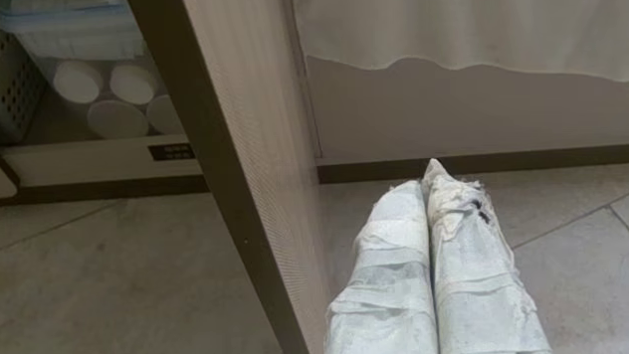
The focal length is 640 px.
camera to the point at x=563, y=227 distance pls
Reply in plain English.
Around 0.837 m.

In this image, is the point at x=211, y=337 over 0.61 m away from the camera? Yes or no?
Yes.

When you look at this picture and think about how far things are from the camera, which would you say is nearer, the point at x=590, y=110 or the point at x=311, y=20? Reply in plain English.
I'd say the point at x=311, y=20.

Find the depth of the point at x=39, y=316. Reply in plain English.
Roughly 0.864 m.

Distance of the point at x=311, y=20 relative to the point at x=172, y=138? Reply in plain English.
Looks like 0.275 m.

Which one is more in the foreground, the point at x=172, y=138 or the point at x=395, y=42? Reply in plain English.
Closer: the point at x=395, y=42

